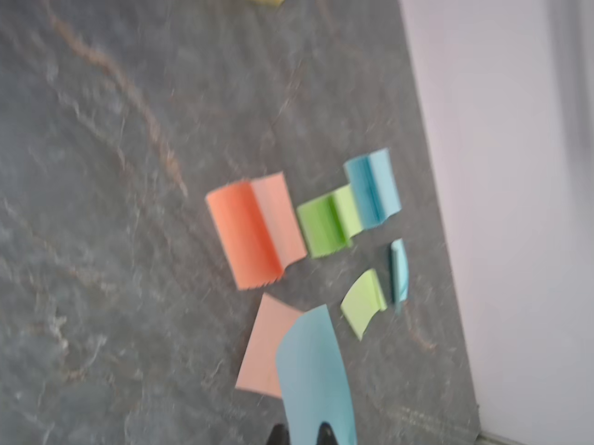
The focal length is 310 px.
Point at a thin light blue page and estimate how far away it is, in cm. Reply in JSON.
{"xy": [399, 253], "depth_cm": 40.8}
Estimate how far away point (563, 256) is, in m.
0.418
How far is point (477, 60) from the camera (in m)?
0.426
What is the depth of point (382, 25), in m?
0.417
